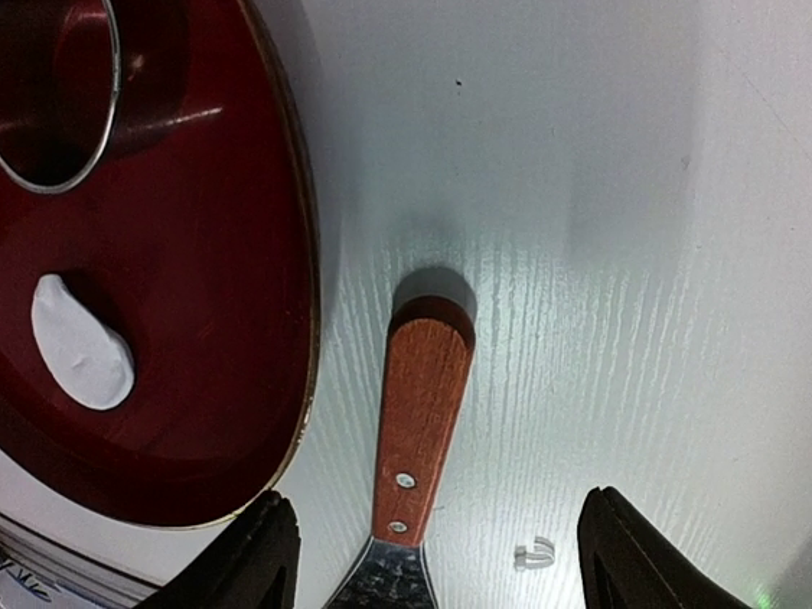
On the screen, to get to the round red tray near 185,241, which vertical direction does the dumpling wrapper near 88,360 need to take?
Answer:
up
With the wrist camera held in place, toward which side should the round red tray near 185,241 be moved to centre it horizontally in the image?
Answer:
right
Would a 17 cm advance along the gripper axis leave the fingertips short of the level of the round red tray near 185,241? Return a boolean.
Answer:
false
